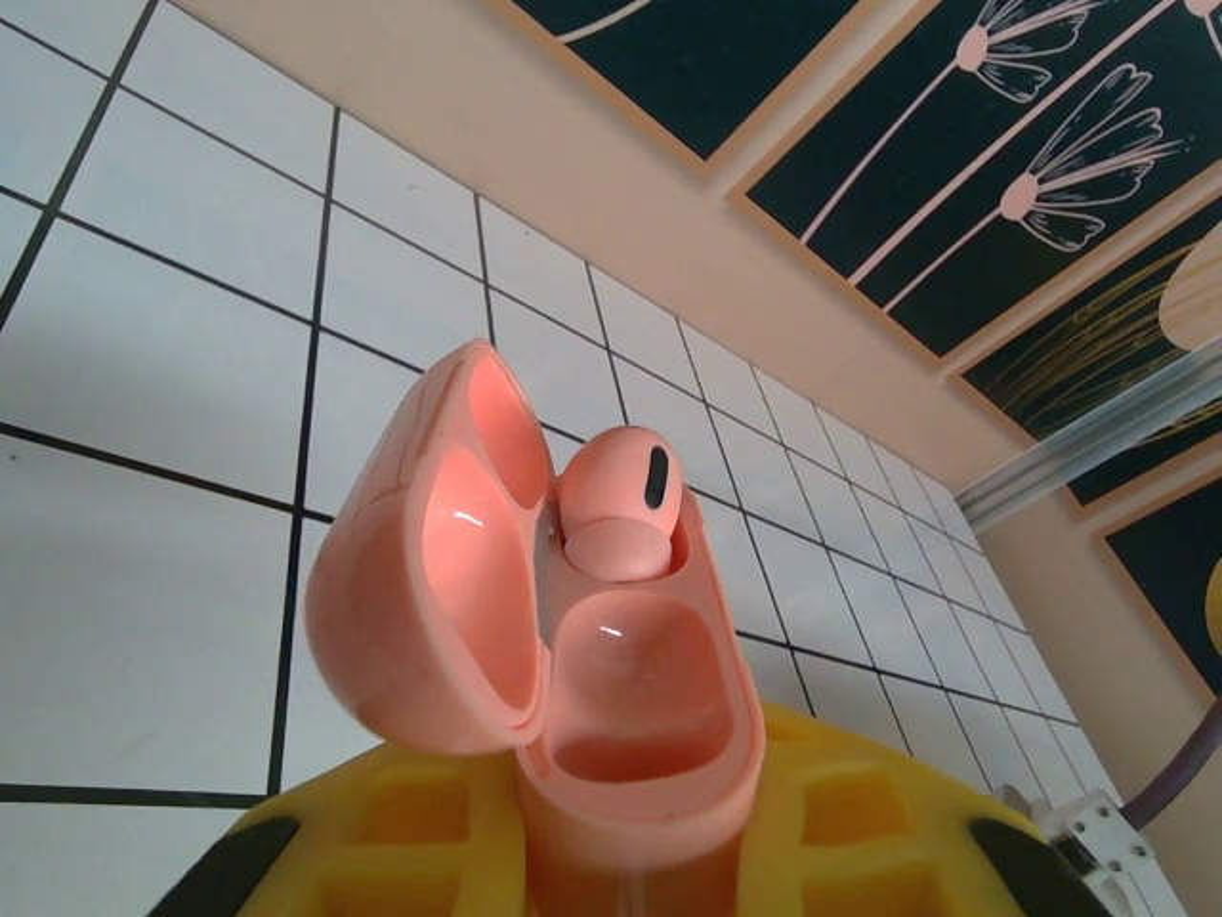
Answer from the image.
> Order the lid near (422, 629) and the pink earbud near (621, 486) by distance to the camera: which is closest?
Of the two, the lid near (422, 629) and the pink earbud near (621, 486), the one nearest the camera is the lid.
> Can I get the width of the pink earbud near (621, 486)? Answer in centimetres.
The breadth of the pink earbud near (621, 486) is about 1.4 cm.
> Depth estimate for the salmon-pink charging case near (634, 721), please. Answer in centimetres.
In this image, the depth of the salmon-pink charging case near (634, 721) is roughly 7.1 cm.
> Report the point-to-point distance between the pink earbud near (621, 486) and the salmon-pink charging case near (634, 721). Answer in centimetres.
The real-world distance between the pink earbud near (621, 486) and the salmon-pink charging case near (634, 721) is approximately 2.7 cm.
